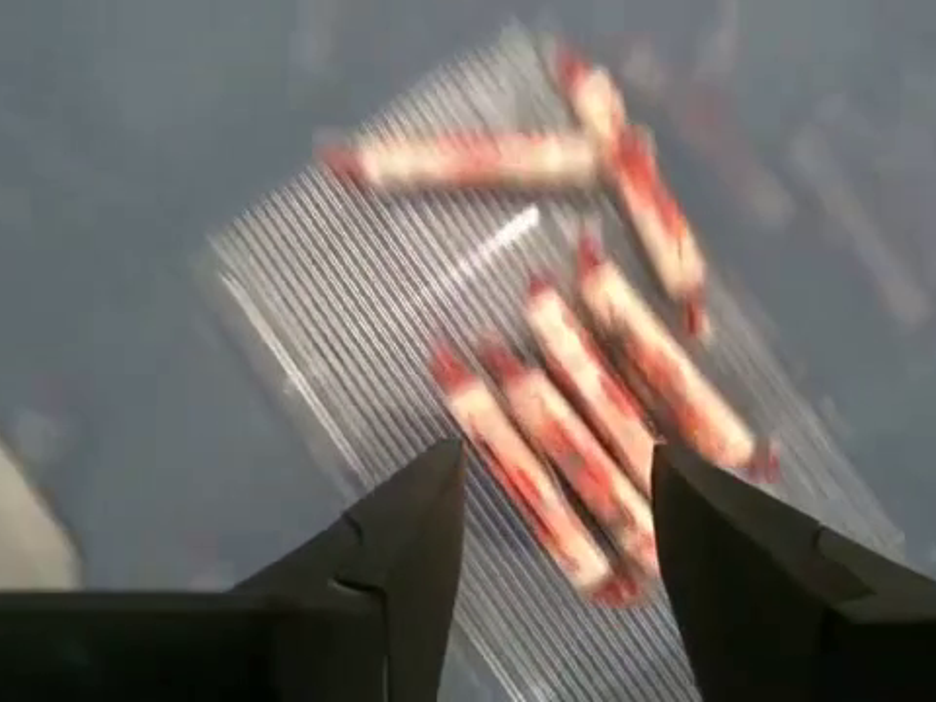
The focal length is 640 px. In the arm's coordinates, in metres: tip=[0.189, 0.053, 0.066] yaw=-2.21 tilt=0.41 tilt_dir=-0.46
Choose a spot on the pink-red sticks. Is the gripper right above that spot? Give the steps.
Pink-red sticks: at (601, 398)
Spot straight below the gripper: (562, 432)
Error right in the picture ≈ 0.011 m
Error up in the picture ≈ 0.009 m
Picture right, in the arm's axes = (cos(yaw), sin(yaw)) = (cos(-2.21), sin(-2.21)) = (-0.597, -0.803)
Picture up, in the arm's axes = (-sin(yaw), cos(yaw)) = (0.803, -0.597)
Move = error right × picture right + error up × picture up = 0.011 × (-0.597, -0.803) + 0.009 × (0.803, -0.597) = (0.001, -0.014) m
Target = tip + move = (0.189, 0.053) + (0.001, -0.014) = (0.190, 0.039) m
Distance to move = √(0.001² + (-0.014)²) = 0.014 m
Lined up (within 0.02 m)? 0.014 < 0.02, so yes
